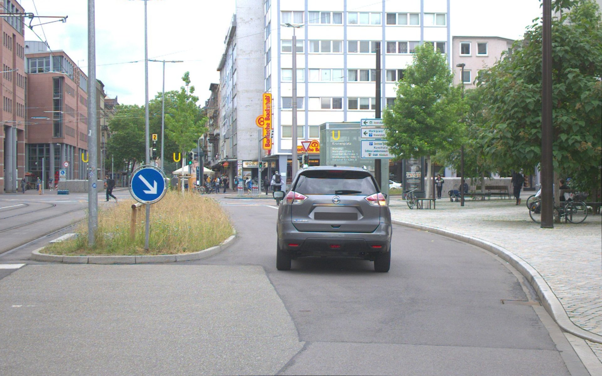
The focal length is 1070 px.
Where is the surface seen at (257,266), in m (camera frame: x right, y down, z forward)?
(-0.72, 1.42, 18.65)

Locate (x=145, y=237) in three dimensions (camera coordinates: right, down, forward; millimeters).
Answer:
(-2792, 969, 19488)

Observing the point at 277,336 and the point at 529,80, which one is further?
the point at 529,80

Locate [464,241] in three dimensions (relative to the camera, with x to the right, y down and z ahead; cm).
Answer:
(399, 137, 2587)

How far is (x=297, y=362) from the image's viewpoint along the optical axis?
8600 mm

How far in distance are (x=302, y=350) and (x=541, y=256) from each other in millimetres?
11439

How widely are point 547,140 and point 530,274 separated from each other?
50.4ft

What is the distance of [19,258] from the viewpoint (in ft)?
62.9

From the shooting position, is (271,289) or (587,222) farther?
(587,222)

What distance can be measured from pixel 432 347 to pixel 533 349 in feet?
3.01

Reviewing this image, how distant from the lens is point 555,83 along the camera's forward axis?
99.0 feet

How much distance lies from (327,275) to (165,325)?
6.06 meters

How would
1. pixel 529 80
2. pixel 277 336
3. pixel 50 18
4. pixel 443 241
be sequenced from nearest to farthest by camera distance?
pixel 277 336, pixel 443 241, pixel 50 18, pixel 529 80

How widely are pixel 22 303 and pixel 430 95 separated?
1528 inches

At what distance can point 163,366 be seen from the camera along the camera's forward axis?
8.30 m

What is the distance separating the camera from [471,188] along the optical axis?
61937mm

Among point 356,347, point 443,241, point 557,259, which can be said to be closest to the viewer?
point 356,347

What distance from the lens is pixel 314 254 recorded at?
16317 millimetres

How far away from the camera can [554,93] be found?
3012 cm

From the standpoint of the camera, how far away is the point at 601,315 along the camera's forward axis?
38.1 feet

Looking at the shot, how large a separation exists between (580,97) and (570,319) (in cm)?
2133

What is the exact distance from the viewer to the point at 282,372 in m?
8.12

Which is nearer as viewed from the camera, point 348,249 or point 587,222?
point 348,249
